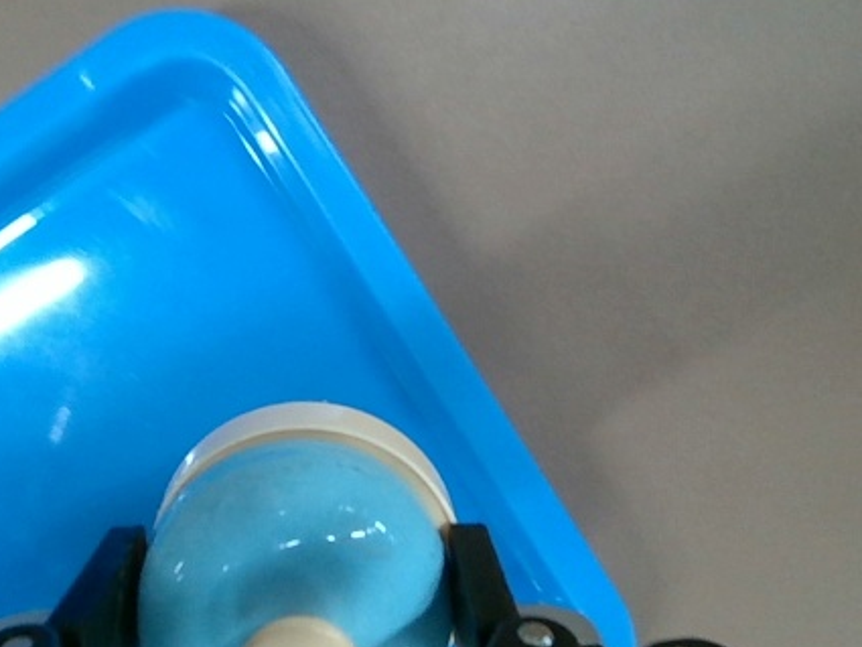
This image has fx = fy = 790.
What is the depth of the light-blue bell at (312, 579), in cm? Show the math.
True size ~ 5.2 cm
Edges: (140, 579), (443, 579)
Apparent size = 443 - 140 = 303 px
Depth = focal length * true size / apparent size = 790 * 5.2 / 303 = 13.6 cm
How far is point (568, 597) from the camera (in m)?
0.24
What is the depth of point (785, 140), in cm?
25.0
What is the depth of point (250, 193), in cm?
25.6
